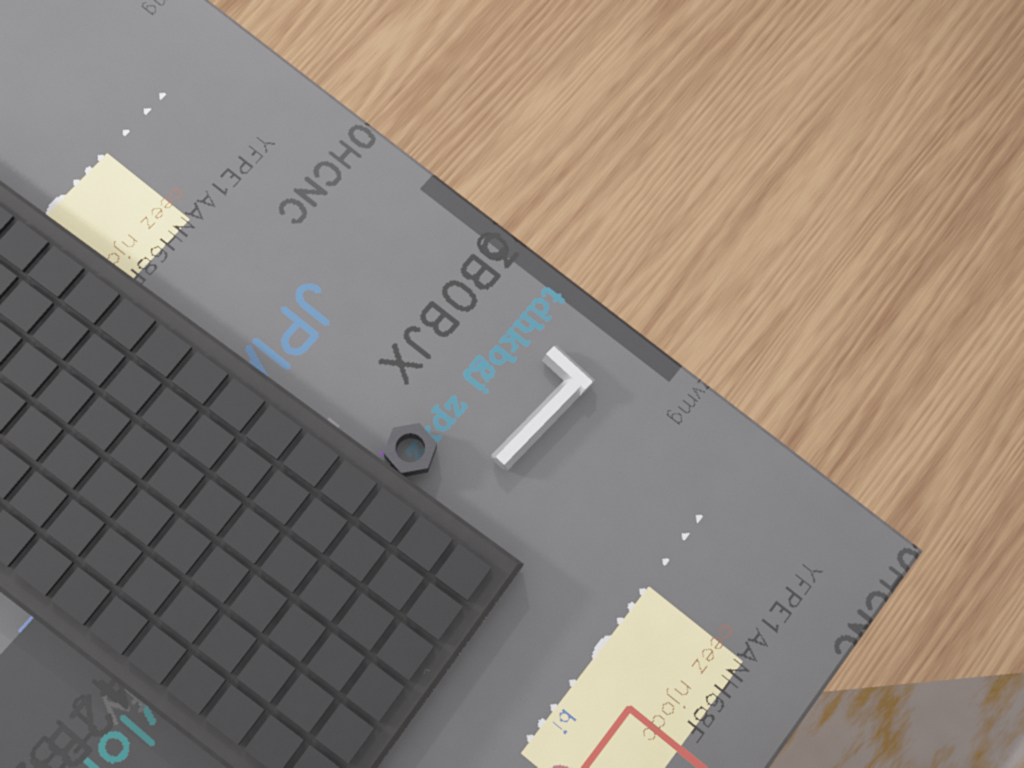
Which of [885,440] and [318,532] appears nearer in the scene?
[318,532]

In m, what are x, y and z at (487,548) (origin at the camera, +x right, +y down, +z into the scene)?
(-0.010, 0.066, 0.519)

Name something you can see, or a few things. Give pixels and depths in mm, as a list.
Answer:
- nut (405, 434): 534 mm

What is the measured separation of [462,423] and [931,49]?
1338 millimetres

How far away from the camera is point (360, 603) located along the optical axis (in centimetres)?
50.8

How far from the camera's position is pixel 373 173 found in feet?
1.880

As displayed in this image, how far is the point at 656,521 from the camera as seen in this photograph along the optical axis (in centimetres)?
54.0

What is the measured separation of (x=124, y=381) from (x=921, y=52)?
4.600ft

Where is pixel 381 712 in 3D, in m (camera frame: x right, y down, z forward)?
(-0.050, 0.126, 0.498)

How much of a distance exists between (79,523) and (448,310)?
0.174 meters

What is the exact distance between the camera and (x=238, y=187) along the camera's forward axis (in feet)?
1.863

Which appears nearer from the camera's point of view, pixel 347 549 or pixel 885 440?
pixel 347 549

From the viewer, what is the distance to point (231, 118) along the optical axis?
0.576 metres

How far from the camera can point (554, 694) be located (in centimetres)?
52.0

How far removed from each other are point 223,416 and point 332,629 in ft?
0.316

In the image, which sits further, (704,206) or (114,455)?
(704,206)

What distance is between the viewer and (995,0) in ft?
5.573

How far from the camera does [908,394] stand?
1.553 meters
